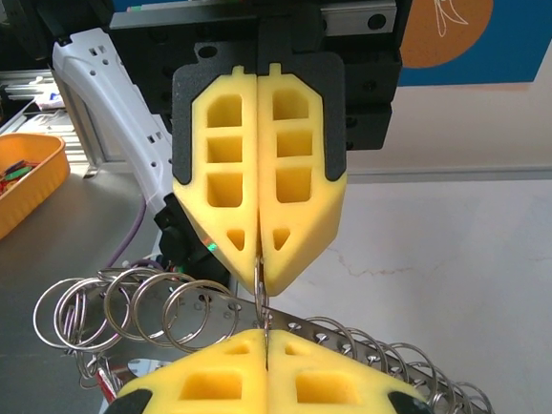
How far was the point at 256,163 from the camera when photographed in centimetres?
10.7

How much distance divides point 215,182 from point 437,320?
16.51 inches

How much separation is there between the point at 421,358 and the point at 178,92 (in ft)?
1.319

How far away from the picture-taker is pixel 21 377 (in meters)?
0.393

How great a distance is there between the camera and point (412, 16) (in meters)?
0.579

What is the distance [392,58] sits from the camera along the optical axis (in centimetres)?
14.2

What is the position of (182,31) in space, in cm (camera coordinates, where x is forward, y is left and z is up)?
(12.6, 3.1, 5.9)

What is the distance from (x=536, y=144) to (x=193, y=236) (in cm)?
69.3

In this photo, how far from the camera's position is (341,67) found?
0.115m

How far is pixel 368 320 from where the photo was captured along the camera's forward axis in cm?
44.7

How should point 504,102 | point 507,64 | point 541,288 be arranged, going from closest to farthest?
1. point 541,288
2. point 507,64
3. point 504,102

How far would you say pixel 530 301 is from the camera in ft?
1.518

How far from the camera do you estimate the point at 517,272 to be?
499mm

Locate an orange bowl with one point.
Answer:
(8, 186)

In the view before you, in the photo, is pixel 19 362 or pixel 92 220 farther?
pixel 92 220

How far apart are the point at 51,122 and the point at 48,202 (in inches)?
12.69

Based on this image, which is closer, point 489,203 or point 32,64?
point 489,203

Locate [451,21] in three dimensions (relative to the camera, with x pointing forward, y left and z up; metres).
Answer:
(0.585, -0.268, 0.285)
